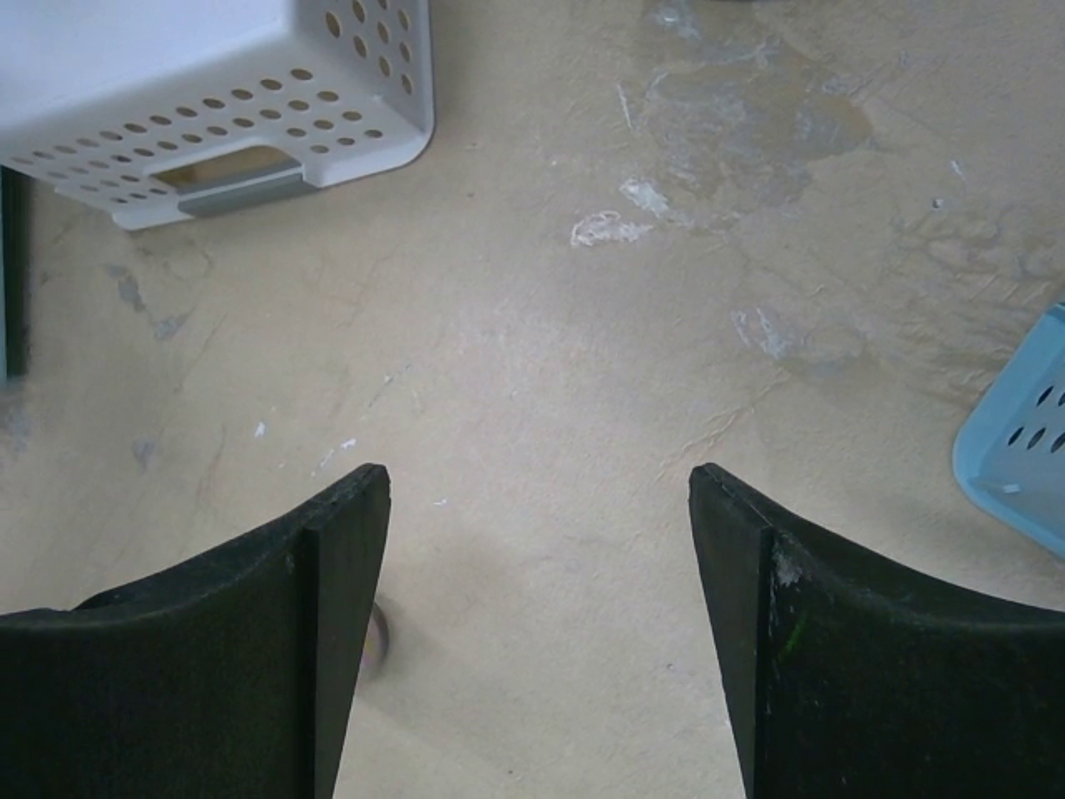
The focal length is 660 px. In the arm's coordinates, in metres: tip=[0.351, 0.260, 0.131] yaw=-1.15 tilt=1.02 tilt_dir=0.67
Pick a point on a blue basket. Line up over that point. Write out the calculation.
Blue basket: pixel (1010, 441)
Going straight down, the gripper lands at: (649, 470)
Error right in the image ~ 0.120 m
Error up in the image ~ 0.010 m
Image right, in the arm's axes = (cos(yaw), sin(yaw)) = (cos(-1.15), sin(-1.15)) = (0.408, -0.913)
Image up, in the arm's axes = (-sin(yaw), cos(yaw)) = (0.913, 0.408)
Move = error right * image right + error up * image up = 0.120 * (0.408, -0.913) + 0.010 * (0.913, 0.408) = (0.058, -0.105) m
Goal = tip + move = (0.351, 0.260) + (0.058, -0.105) = (0.409, 0.155) m
Length of the move = sqrt(0.058**2 + (-0.105)**2) = 0.120 m
Lined up already (within 0.02 m)? 0.120 >= 0.02, so no
